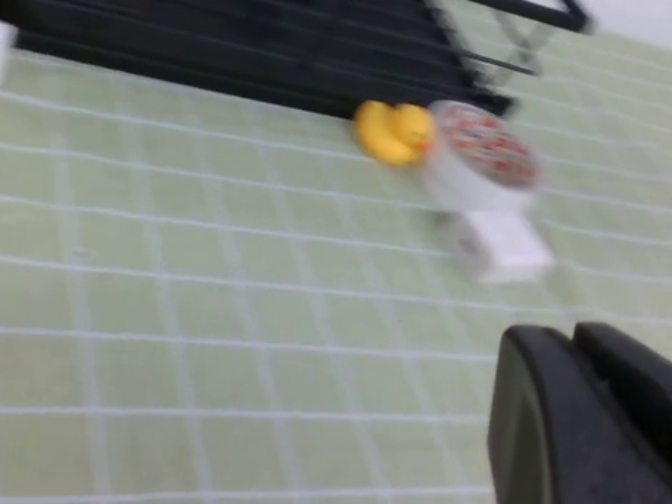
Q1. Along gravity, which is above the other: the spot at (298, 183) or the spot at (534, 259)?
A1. the spot at (534, 259)

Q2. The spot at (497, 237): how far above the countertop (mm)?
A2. 28mm

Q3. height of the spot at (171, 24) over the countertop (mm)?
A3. 21mm

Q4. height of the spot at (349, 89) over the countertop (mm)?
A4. 23mm

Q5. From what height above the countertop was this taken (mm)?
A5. 344mm

